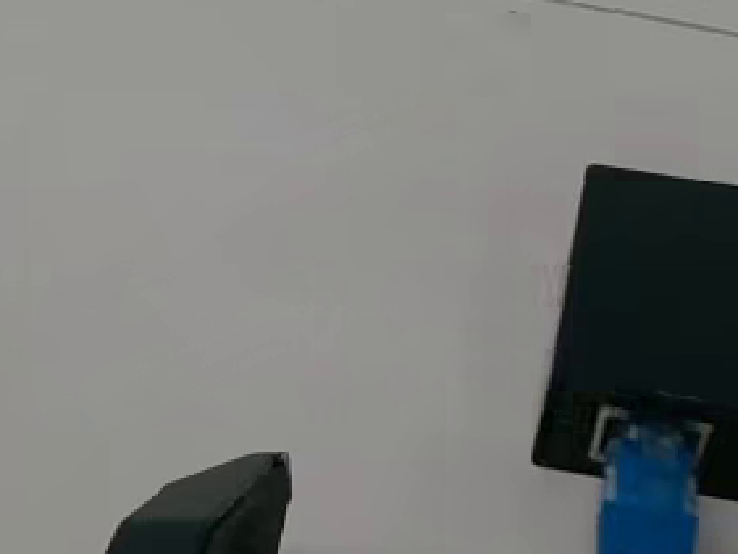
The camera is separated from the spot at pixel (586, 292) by 140 mm.
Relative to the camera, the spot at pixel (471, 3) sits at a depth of 233 mm.
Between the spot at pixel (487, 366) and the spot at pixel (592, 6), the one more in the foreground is the spot at pixel (487, 366).
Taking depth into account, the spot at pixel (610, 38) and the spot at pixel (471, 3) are 32 mm apart.
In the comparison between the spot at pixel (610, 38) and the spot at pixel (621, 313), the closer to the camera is the spot at pixel (621, 313).
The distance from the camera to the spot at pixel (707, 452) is 131 mm.
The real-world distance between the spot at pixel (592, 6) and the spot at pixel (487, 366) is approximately 111 mm.
